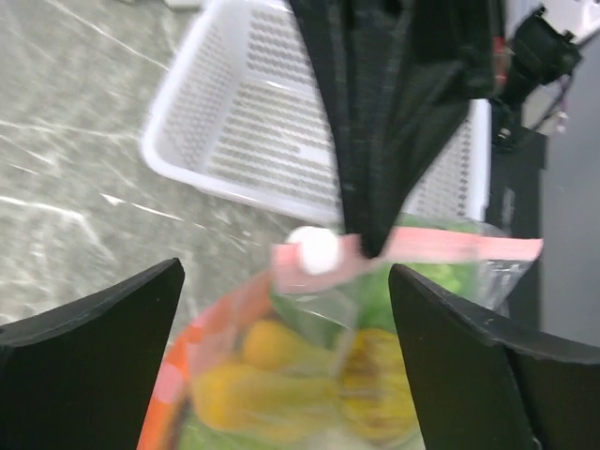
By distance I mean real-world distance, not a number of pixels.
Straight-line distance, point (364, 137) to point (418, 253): 6.0 cm.
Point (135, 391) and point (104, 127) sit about 44.0 cm from each other.
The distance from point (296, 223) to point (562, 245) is 36.7 cm.
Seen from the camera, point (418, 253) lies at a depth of 15.7 cm.
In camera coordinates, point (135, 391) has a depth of 11.0 cm.
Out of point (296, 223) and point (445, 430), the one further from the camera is point (296, 223).
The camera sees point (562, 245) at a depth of 49.6 cm.
